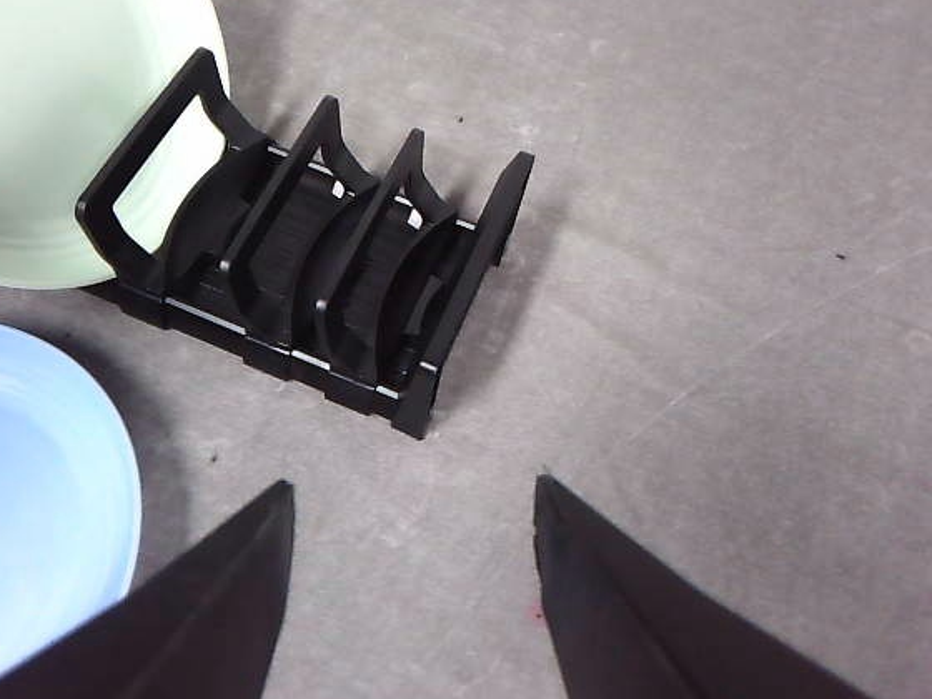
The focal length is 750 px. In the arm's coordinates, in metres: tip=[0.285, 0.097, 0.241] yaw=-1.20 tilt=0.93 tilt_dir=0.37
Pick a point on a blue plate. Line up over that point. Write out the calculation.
Blue plate: at (5, 485)
Spot straight below the gripper: (405, 675)
Error right in the image ≈ -0.174 m
Error up in the image ≈ 0.071 m
Image right, in the arm's axes = (cos(yaw), sin(yaw)) = (cos(-1.20), sin(-1.20)) = (0.362, -0.932)
Image up, in the arm's axes = (-sin(yaw), cos(yaw)) = (0.932, 0.362)
Move = error right * image right + error up * image up = -0.174 * (0.362, -0.932) + 0.071 * (0.932, 0.362) = (0.003, 0.188) m
Goal = tip + move = (0.285, 0.097) + (0.003, 0.188) = (0.288, 0.285) m
Length of the move = sqrt(0.003^2 + 0.188^2) = 0.188 m
Lined up to begin with (within 0.02 m)? 0.188 >= 0.02, so no
